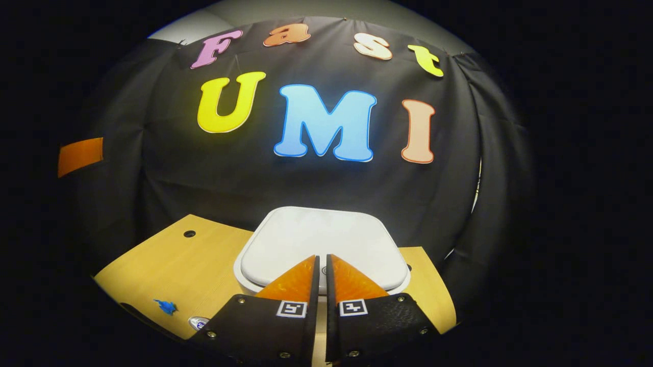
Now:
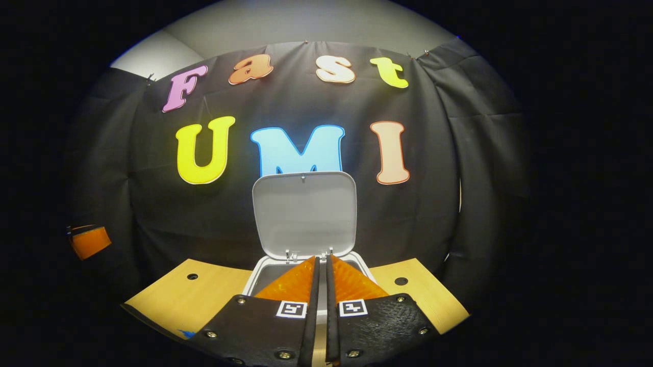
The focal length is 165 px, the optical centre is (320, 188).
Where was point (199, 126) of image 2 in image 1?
[226, 79]
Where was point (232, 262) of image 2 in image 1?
[236, 221]
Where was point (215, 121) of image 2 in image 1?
[244, 75]
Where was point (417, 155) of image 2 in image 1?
[442, 142]
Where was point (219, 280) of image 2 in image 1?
[217, 240]
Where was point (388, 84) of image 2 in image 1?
[424, 69]
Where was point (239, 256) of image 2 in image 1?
[244, 214]
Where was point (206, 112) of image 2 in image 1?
[236, 68]
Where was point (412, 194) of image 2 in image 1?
[432, 179]
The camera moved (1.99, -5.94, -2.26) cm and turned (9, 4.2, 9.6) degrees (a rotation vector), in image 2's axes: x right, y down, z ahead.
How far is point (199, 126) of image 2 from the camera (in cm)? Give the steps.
Match in image 1: (226, 79)
Lens distortion: too large to triangulate
Depth ~ 50.9 cm
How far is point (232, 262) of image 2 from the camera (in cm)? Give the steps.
Match in image 1: (236, 221)
Lens distortion: too large to triangulate
Depth ~ 57.6 cm
